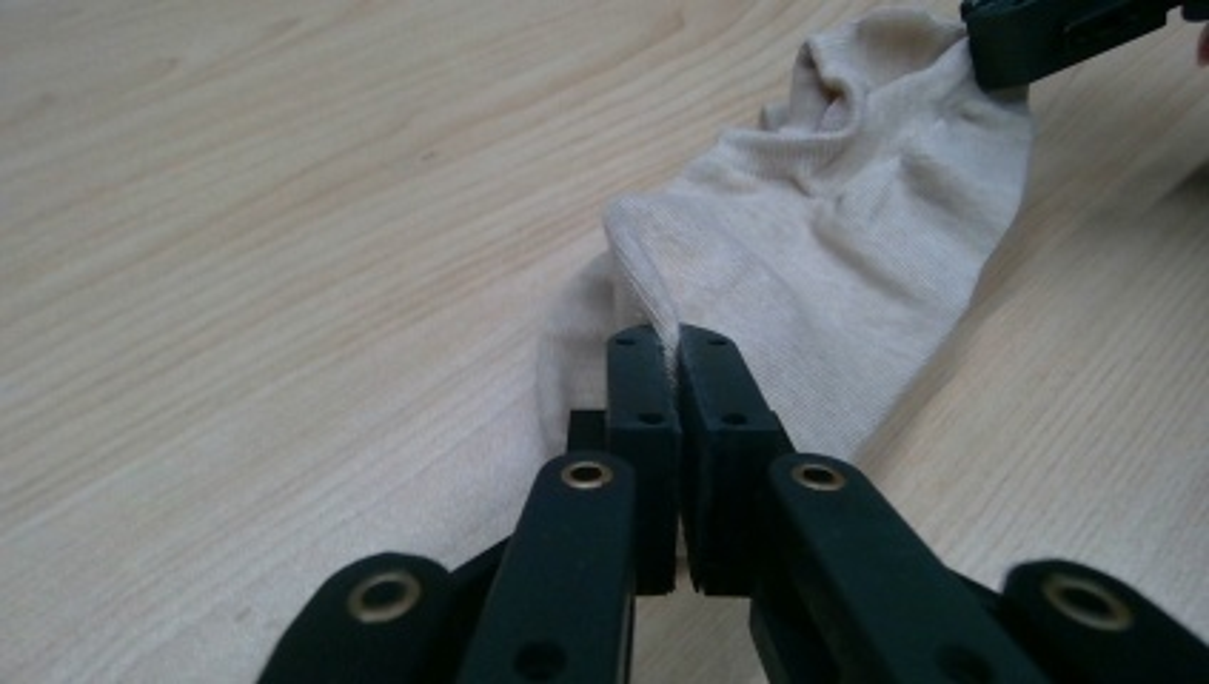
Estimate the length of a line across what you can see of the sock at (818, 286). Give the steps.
Real span ~ 8.0 cm
Edges: (680, 180), (922, 365)
Span in the image = sqrt((922 - 680)**2 + (365 - 180)**2) = 305 px
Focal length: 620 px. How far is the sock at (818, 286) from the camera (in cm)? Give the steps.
Distance = focal length * real span / span in the image = 620 * 8.0 / 305 = 16.3 cm
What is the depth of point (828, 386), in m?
0.12
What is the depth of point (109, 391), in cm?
15.4
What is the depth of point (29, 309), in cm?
16.8
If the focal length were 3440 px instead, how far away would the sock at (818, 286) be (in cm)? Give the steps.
Distance = focal length * real span / span in the image = 3440 * 8.0 / 305 = 90.2 cm
